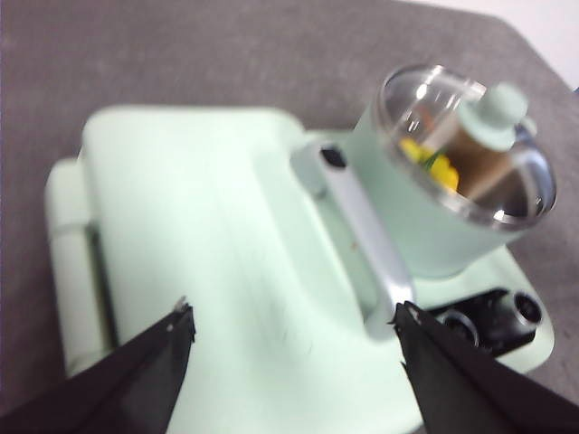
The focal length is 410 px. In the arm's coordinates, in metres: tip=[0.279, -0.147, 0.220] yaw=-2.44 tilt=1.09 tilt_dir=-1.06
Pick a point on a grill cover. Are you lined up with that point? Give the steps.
Grill cover: pixel (209, 254)
Where the gripper would land if lowered straight down: (225, 413)
Gap right in the picture ≈ -0.020 m
Gap up in the picture ≈ 0.085 m
Picture right, in the arm's axes = (cos(yaw), sin(yaw)) = (cos(-2.44), sin(-2.44)) = (-0.764, -0.645)
Picture up, in the arm's axes = (-sin(yaw), cos(yaw)) = (0.645, -0.764)
Move = gap right × picture right + gap up × picture up = -0.020 × (-0.764, -0.645) + 0.085 × (0.645, -0.764) = (0.070, -0.052) m
New position = tip + move = (0.279, -0.147) + (0.070, -0.052) = (0.349, -0.199) m
Length of the move = √(0.070² + (-0.052)²) = 0.087 m
Lined up (within 0.02 m)? 0.087 ≥ 0.02, so no
